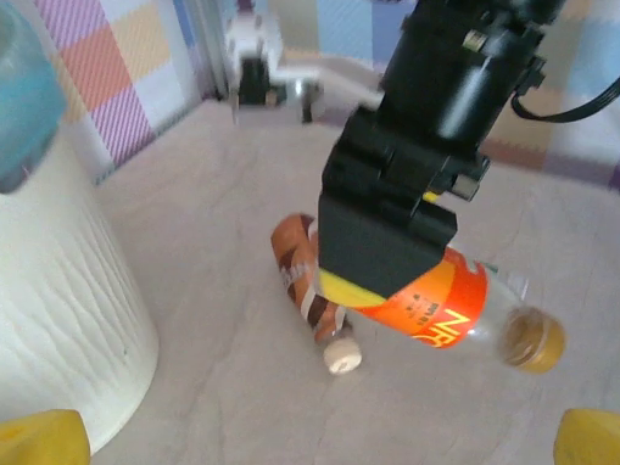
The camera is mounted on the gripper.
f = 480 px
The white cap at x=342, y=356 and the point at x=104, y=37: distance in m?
0.549
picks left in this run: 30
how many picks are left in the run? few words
30 picks
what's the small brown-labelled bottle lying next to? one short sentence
It's lying next to the bottle with the orange label.
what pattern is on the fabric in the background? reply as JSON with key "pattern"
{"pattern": "checked"}
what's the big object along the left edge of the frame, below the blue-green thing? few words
a white textured container
